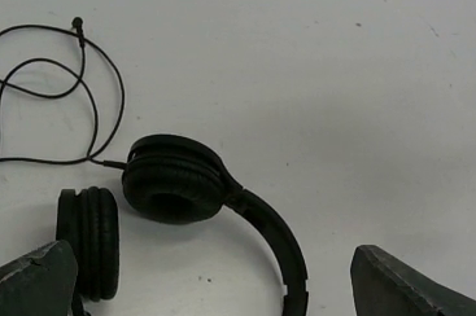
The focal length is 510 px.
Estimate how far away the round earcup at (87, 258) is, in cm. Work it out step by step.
Real span ~ 6.3 cm
Edges: (87, 189), (87, 298)
Span in pixels = 298 - 189 = 109 px
Distance from the camera = focal length * real span / span in pixels = 510 * 6.3 / 109 = 29.5 cm
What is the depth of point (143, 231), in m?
0.360
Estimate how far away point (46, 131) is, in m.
0.372
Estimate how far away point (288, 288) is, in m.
0.357
